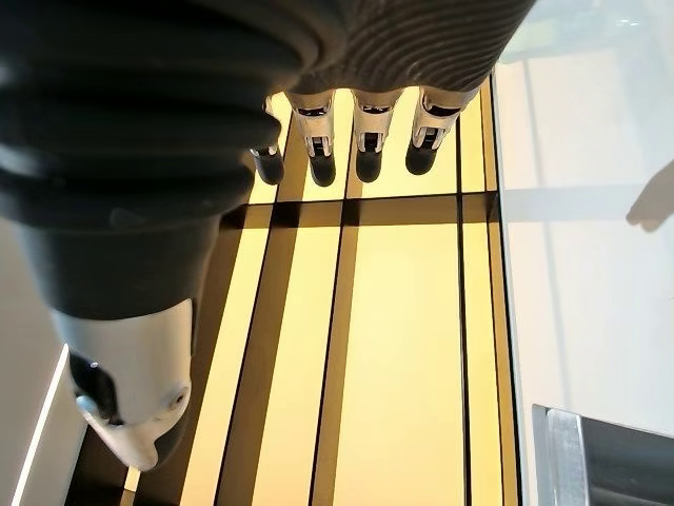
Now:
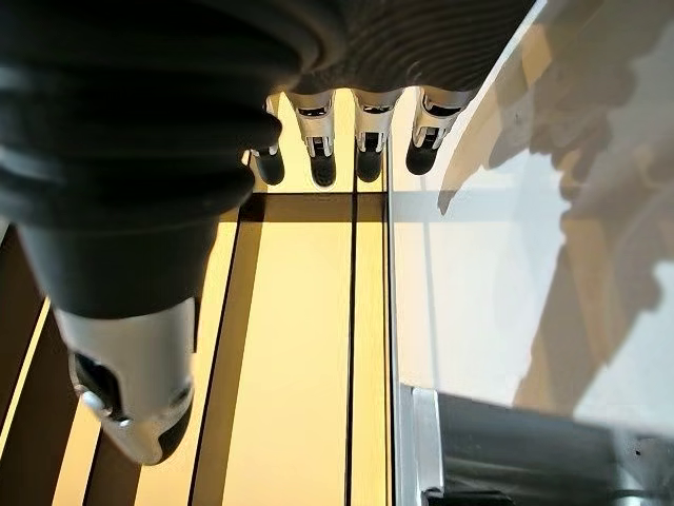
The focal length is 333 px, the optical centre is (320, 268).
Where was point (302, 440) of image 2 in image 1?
[413, 447]
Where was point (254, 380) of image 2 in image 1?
[360, 382]
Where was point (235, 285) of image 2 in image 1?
[337, 289]
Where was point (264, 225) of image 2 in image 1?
[360, 228]
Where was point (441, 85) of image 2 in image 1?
on the gripper
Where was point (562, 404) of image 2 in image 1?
out of view
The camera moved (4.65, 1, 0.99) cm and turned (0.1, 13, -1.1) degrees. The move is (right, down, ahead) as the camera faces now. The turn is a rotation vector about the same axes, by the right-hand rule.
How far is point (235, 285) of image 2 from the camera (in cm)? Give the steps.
Match in image 1: (337, 289)
Lens distortion: small
Without the rotation = (337, 289) rotated by (-0.1, -13, 1.1) degrees = (260, 289)
Parallax in x = 260 - 235 = 25 px
Pixels from centre = 260 - 320 = -60 px
Depth = (focal length · move right - pixels from centre · move ahead) / parallax = (333 · 4.65 - (-60) · 0.99) / 25 = (1548.45 - (-59.4)) / 25 = 1607.85 / 25 = 64.3 cm
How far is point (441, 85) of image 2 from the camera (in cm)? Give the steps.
Match in image 1: it moves with the camera, so can't triangulate
Estimated depth ≈ 9.0 cm
